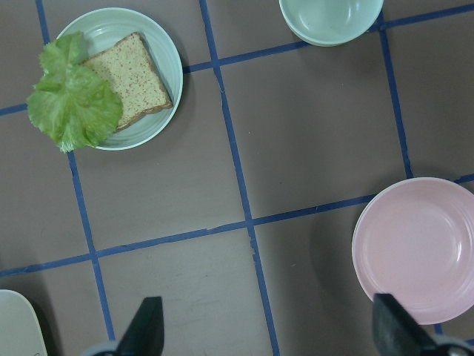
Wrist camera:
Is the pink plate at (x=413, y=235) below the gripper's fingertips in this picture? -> No.
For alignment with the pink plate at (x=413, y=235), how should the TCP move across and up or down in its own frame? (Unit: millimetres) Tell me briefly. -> Go 238 mm right and 62 mm down.
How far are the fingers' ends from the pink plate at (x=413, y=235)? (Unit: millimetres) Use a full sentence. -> The distance separating the pink plate from the fingertips is 415 mm.
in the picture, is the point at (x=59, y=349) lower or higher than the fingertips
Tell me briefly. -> The point at (x=59, y=349) is lower in the picture.
